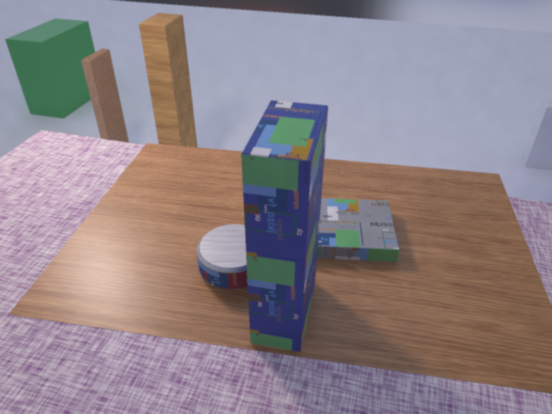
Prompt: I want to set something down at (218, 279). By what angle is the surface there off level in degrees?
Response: Around 90 degrees

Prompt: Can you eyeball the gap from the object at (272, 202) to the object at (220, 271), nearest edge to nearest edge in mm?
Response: Around 6 mm

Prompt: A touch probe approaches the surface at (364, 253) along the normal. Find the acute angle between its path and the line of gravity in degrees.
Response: Around 90 degrees

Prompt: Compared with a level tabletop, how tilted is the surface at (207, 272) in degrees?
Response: Around 90 degrees

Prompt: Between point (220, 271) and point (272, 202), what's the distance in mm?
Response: Around 180 mm

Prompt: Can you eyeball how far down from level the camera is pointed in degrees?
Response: Around 37 degrees

